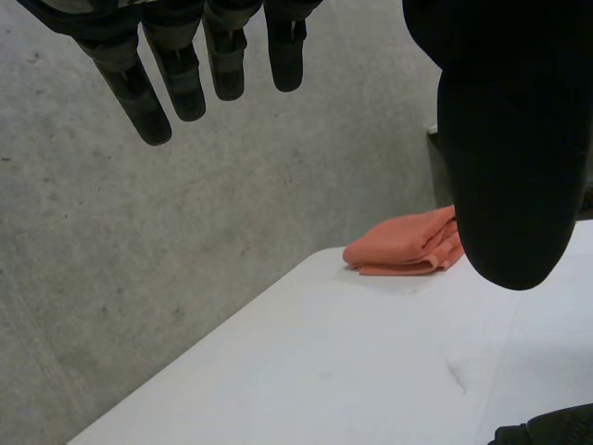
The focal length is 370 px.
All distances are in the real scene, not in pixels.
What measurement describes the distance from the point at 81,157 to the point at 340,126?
0.789 m

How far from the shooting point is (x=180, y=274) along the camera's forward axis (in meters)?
0.720

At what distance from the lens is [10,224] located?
0.534 m

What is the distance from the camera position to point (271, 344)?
0.601 m

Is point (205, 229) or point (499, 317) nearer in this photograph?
point (499, 317)

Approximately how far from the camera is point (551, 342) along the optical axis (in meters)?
0.387

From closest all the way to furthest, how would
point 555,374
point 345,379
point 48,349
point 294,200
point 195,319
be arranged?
point 555,374 → point 345,379 → point 48,349 → point 195,319 → point 294,200

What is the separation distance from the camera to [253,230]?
2.856ft

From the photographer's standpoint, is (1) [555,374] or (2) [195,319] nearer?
(1) [555,374]

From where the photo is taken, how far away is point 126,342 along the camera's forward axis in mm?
632

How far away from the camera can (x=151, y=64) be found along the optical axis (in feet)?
2.370

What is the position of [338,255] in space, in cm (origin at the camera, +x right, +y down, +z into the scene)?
(10.3, 7.5, 91.0)

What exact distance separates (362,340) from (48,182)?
0.545 metres

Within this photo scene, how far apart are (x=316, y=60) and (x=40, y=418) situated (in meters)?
1.084

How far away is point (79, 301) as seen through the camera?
1.924 feet

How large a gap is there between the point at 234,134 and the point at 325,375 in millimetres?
594

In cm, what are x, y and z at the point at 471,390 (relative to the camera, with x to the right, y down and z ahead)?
(17.6, 16.7, 36.5)

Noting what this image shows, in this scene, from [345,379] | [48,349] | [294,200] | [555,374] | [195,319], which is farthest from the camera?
[294,200]

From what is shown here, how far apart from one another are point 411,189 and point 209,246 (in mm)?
1010

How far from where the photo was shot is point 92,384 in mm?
586

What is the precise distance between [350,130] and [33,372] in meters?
1.041

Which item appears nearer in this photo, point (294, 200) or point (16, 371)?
point (16, 371)

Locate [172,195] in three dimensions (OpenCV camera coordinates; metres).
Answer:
(-0.250, -0.061, 0.728)
